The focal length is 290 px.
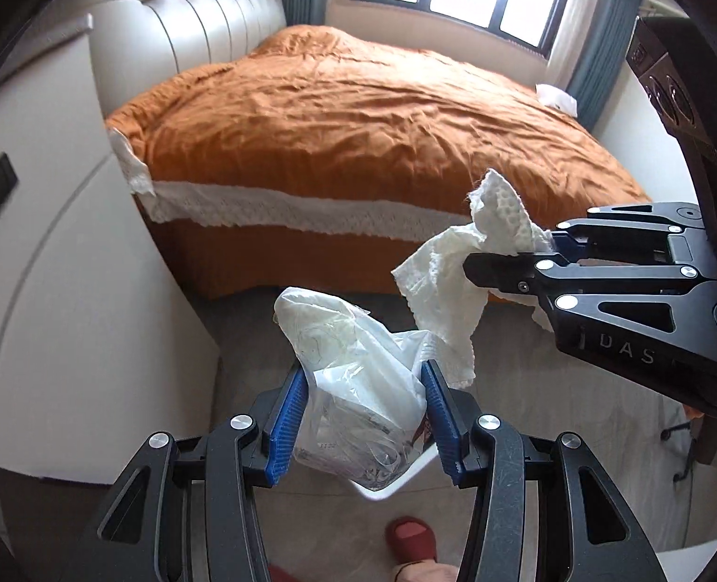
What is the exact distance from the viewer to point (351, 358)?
0.107 m

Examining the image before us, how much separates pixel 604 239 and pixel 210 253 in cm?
62.2

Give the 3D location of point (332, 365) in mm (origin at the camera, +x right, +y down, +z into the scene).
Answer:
(-10, 28, 106)

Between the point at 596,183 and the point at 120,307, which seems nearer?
the point at 120,307

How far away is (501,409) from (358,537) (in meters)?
0.525

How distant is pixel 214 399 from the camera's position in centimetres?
63.3

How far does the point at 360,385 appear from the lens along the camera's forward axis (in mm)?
100

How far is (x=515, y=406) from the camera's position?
717mm

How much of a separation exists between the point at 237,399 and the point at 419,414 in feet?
2.222

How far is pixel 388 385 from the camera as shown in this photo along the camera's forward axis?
0.330 ft

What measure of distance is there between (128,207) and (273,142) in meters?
0.249

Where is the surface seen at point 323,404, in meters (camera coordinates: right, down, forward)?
(-0.013, 0.040, 0.096)

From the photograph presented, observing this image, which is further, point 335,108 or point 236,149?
point 335,108

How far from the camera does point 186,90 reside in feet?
1.439

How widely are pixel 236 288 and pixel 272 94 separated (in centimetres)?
46.7

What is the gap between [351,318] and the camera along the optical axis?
0.377ft

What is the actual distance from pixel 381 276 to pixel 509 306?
0.545 meters

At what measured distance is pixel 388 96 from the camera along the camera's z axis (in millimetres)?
582

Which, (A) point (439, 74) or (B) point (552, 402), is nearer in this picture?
(B) point (552, 402)

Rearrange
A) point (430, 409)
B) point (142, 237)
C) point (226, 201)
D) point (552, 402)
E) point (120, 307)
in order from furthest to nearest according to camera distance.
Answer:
point (552, 402) > point (226, 201) > point (142, 237) > point (120, 307) > point (430, 409)

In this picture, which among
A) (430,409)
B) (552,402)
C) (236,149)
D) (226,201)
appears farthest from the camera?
(552,402)

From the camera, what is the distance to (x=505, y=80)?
4.362 feet

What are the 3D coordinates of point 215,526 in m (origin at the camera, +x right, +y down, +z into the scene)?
(-0.029, 0.047, 0.038)
